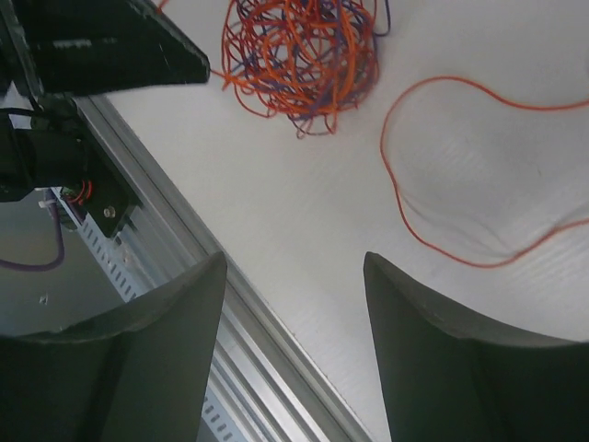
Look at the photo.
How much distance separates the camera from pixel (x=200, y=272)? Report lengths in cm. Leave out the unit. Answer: 11.8
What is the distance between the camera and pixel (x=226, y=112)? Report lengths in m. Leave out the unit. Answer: 0.326
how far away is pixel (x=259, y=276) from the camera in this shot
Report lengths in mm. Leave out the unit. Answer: 335
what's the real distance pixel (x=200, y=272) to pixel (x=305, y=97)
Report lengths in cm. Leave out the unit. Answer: 18.0
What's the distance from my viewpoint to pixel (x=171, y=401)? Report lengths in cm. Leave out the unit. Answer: 8.7
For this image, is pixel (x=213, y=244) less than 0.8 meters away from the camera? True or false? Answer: True
